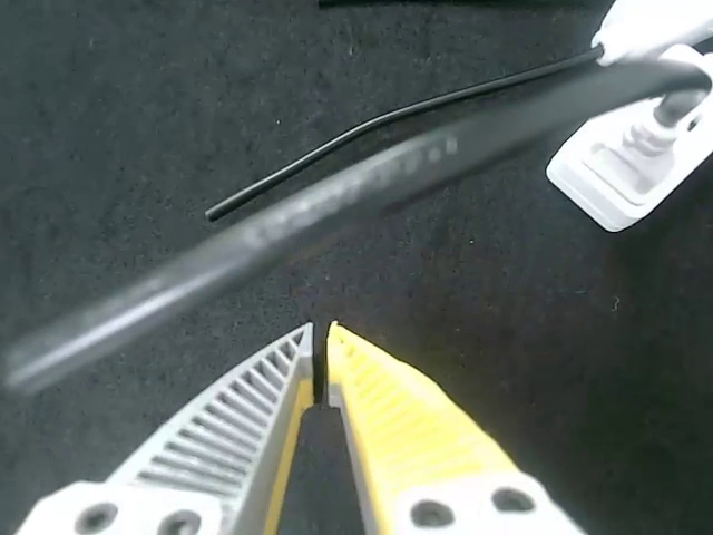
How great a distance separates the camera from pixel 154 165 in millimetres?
174

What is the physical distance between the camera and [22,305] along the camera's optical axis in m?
0.17

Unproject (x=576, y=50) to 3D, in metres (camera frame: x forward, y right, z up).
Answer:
(0.162, 0.074, 0.067)

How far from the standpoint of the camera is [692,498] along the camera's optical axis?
141 millimetres

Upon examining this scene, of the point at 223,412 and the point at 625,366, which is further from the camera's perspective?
the point at 625,366

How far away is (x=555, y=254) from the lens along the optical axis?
0.506ft

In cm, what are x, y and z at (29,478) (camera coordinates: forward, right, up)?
(16.3, -10.2, -7.0)

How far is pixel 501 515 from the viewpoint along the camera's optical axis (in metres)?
0.07

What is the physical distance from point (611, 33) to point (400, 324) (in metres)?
0.10

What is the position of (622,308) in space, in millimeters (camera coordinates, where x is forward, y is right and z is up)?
(150, 82, -14)

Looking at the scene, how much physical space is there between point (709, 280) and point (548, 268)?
0.04 metres

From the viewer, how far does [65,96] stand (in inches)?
7.15

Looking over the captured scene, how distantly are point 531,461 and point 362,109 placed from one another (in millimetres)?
120

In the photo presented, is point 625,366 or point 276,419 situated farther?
point 625,366

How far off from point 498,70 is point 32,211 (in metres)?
0.16

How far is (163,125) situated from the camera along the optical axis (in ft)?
0.58

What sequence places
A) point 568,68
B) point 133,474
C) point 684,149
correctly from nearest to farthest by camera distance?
point 133,474 → point 684,149 → point 568,68

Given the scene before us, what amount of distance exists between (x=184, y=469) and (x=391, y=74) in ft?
0.44

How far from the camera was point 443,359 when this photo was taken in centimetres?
15.4

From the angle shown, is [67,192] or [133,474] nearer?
[133,474]

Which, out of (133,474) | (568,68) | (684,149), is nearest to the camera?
(133,474)

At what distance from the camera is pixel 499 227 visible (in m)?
0.16
